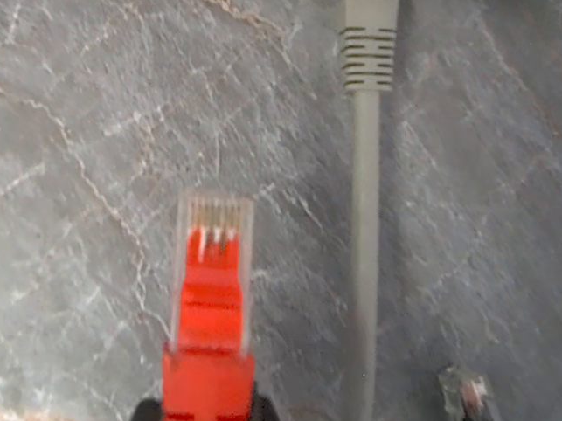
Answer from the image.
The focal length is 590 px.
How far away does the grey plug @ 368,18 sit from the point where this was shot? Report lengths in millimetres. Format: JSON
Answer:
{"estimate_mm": 137}
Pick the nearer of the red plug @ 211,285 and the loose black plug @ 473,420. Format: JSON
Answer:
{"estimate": "red plug"}
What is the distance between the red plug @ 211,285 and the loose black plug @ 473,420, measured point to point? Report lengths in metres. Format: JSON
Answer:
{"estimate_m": 0.092}
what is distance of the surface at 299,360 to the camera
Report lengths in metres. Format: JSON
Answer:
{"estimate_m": 0.155}
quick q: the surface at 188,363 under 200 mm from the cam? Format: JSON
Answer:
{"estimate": true}
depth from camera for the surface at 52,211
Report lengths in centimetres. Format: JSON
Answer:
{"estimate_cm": 13.8}
